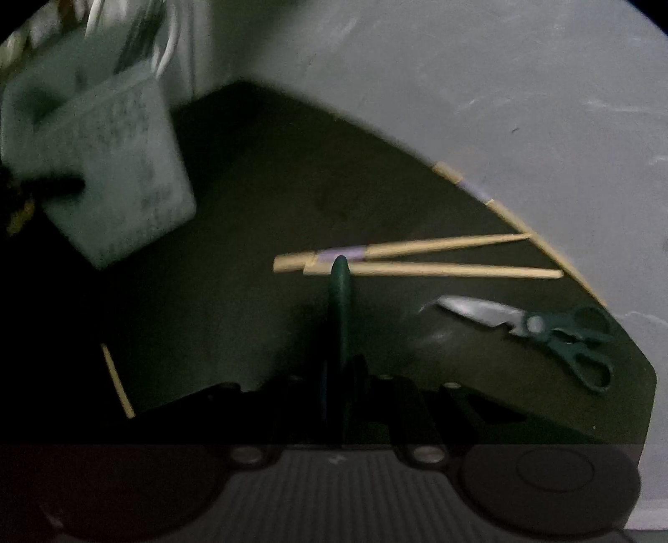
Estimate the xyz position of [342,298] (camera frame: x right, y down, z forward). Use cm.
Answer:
(0.0, 0.2, 16.9)

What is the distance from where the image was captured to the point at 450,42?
173mm

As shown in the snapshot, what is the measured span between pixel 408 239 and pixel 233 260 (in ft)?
0.469

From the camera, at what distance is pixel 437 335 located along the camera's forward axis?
218 millimetres

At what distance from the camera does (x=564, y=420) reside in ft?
0.628

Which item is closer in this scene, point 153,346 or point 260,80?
point 153,346

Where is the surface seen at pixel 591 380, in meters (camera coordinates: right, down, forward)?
(0.227, 0.077, 0.206)

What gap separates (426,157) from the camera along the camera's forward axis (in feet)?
0.921

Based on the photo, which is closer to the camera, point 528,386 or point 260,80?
point 528,386

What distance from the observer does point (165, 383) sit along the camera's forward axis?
187 millimetres

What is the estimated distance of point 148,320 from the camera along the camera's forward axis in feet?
0.674

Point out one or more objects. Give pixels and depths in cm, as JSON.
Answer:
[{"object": "dark counter", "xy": [250, 187], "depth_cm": 26.5}]

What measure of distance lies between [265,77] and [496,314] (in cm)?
39.5

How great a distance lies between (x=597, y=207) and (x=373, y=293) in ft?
0.676

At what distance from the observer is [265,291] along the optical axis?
0.223 m

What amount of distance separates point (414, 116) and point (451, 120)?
3.9 cm

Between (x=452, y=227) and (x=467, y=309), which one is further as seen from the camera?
(x=452, y=227)

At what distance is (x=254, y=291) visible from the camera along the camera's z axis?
22.3 centimetres
